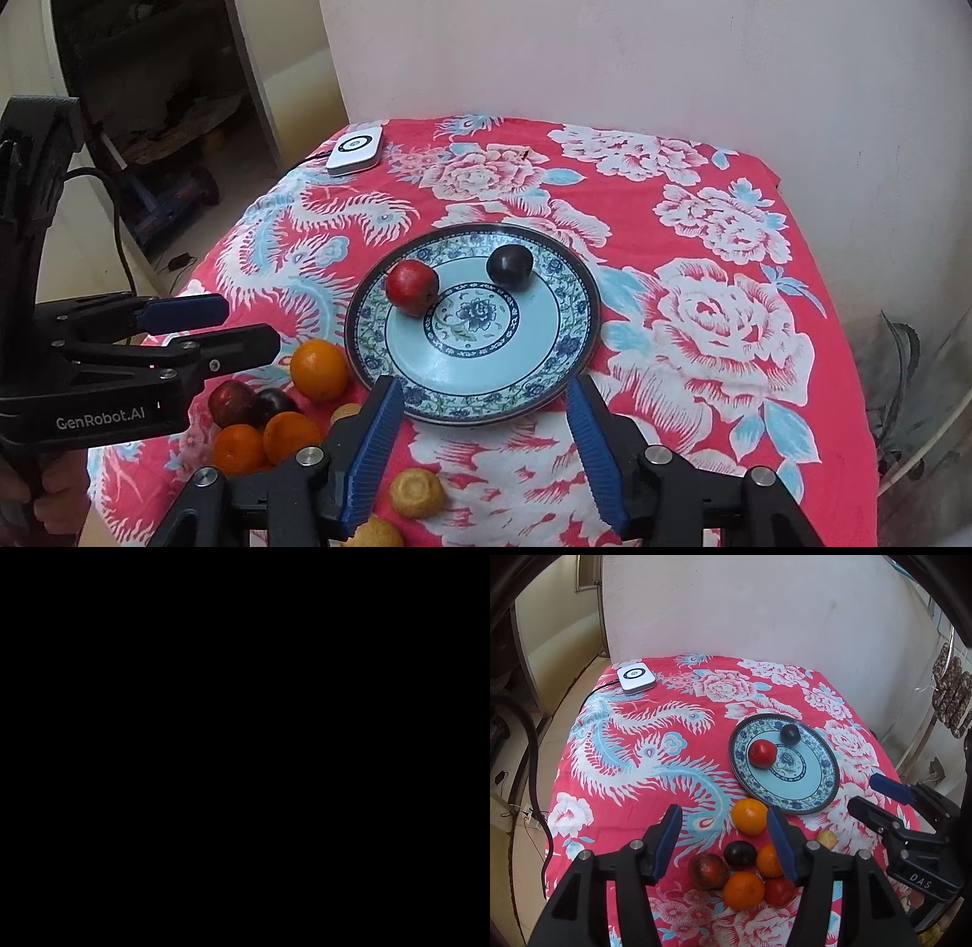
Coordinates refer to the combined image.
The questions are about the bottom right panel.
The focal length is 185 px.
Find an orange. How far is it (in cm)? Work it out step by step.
Pixel: (749, 816)
Endpoints: (747, 835), (750, 797)
Size in pixels = sqrt((750 - 747)^2 + (835 - 797)^2) = 38 px
True size ≈ 3.3 cm
Depth = focal length * true size / size in pixels = 185 * 3.3 / 38 = 16.1 cm
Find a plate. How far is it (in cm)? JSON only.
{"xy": [818, 805], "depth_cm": 17.9}
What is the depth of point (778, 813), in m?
0.10
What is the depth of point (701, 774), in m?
0.20
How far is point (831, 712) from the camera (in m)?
0.32
